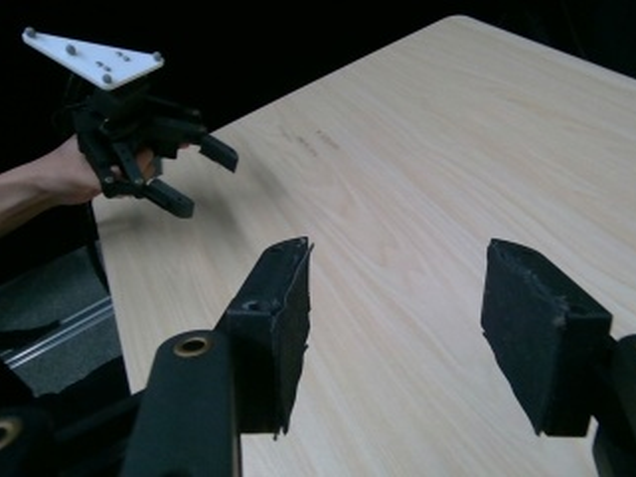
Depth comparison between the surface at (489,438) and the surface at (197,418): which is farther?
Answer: The surface at (489,438)
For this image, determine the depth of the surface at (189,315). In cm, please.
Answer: 40.9 centimeters
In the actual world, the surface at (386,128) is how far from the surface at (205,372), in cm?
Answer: 48.6 centimeters
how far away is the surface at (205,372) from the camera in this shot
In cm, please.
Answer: 6.2 centimeters
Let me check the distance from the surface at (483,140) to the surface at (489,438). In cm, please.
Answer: 30.5 centimeters
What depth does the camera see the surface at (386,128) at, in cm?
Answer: 51.3 centimeters
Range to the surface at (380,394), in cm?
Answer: 30.7 centimeters
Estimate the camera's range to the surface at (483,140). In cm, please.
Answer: 45.1 centimeters
